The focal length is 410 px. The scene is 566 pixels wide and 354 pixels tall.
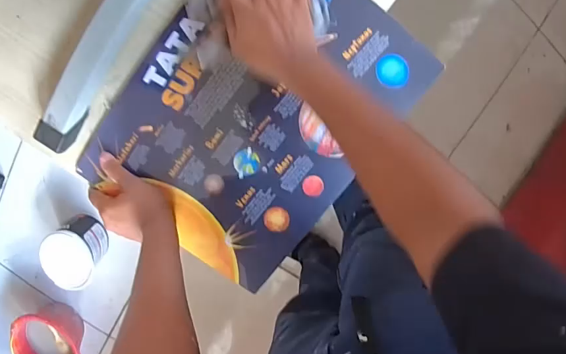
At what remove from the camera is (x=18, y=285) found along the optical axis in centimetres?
122.7

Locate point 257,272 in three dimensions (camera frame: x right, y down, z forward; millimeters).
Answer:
(-34, 127, 531)

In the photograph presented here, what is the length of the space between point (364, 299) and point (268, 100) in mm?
330

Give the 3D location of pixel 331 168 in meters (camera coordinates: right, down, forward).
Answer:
(0.060, -0.011, 0.509)

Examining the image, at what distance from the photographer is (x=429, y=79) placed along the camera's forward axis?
0.48 metres

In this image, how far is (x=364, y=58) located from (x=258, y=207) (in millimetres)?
230

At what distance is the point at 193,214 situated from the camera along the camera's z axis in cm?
51.3

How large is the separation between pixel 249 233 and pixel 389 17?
331 millimetres

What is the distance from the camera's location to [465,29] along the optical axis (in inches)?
103.44

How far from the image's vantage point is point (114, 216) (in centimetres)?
47.5

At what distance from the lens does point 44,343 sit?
1.16 meters

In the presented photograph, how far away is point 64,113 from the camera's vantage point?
1.418ft

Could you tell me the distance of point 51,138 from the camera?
0.43 metres

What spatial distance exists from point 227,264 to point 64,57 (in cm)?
36.2

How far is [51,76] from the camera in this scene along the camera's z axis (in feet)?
1.54

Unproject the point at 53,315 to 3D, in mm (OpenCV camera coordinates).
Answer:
(-800, 450, 1179)
